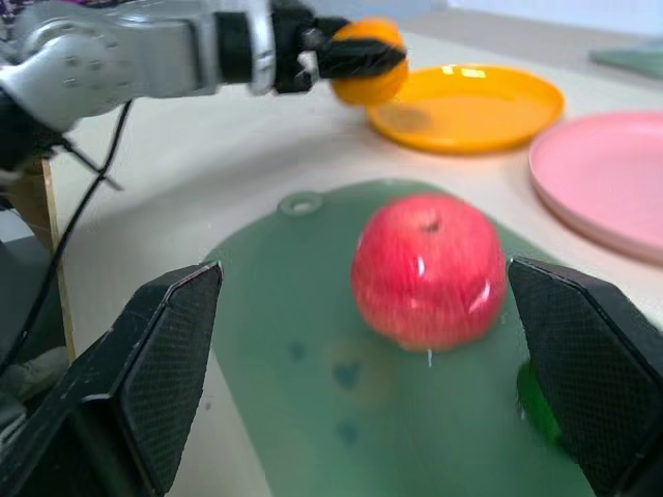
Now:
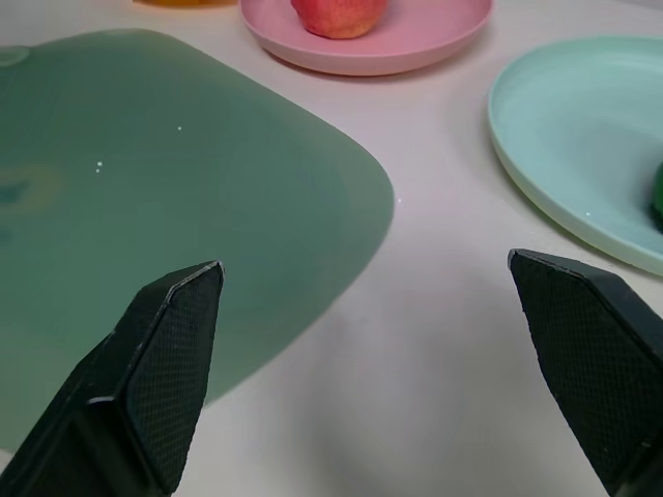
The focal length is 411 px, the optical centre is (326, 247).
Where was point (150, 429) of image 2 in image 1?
on the gripper
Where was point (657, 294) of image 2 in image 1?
out of view
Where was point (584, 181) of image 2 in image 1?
out of view
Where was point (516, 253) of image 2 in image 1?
on the gripper
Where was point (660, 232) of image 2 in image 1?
out of view
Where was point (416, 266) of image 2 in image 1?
out of view
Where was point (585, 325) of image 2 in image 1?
on the gripper
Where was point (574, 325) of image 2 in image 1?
on the gripper
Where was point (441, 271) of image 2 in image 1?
out of view
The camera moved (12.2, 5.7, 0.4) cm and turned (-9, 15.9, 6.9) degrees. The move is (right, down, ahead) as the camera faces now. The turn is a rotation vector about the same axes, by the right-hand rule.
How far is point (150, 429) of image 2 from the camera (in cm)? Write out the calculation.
Match in image 1: it moves with the camera, so can't triangulate
Depth by eye ≈ 6.2 cm
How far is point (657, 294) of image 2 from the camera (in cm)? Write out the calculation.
Match in image 1: out of view, so can't triangulate
Depth by eye ≈ 17.1 cm
